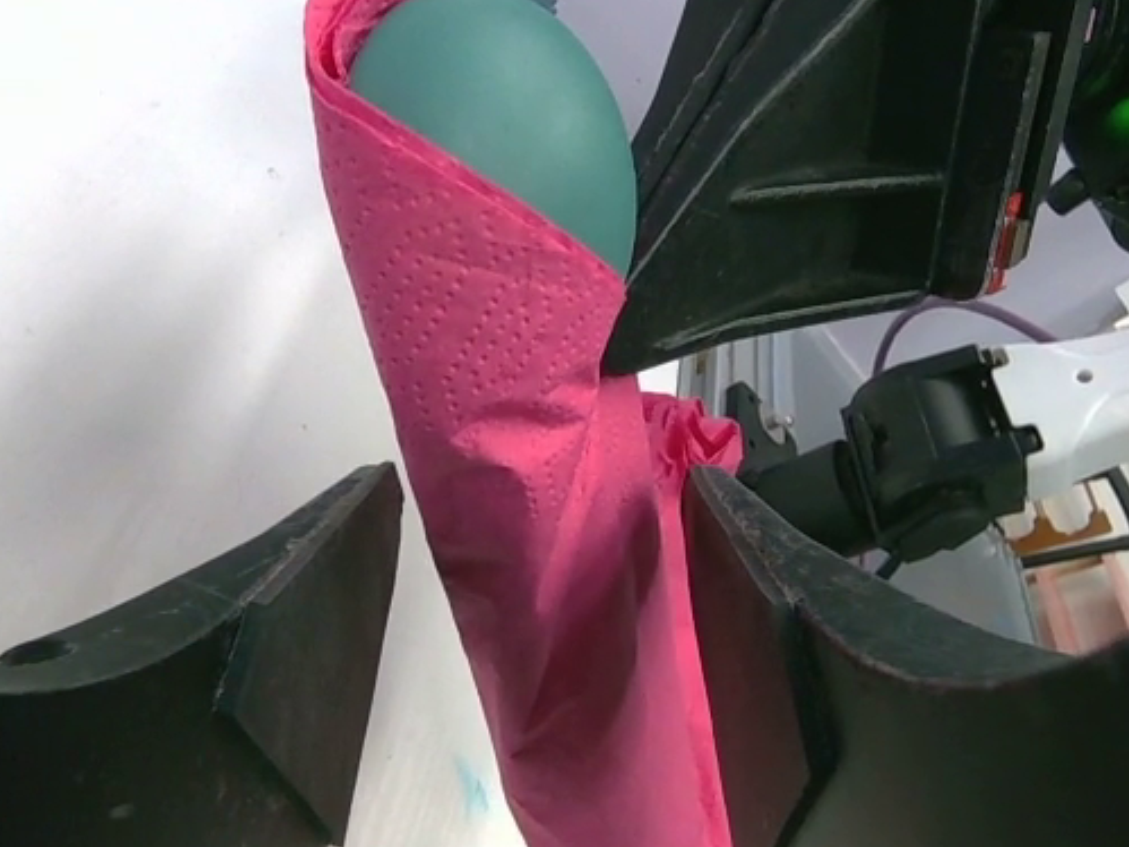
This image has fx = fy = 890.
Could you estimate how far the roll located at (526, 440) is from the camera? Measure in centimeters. 11.2
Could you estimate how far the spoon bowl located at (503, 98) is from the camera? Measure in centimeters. 9.8
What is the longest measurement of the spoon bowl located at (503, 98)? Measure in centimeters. 3.6
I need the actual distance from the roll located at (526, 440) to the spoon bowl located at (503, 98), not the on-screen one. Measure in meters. 0.041
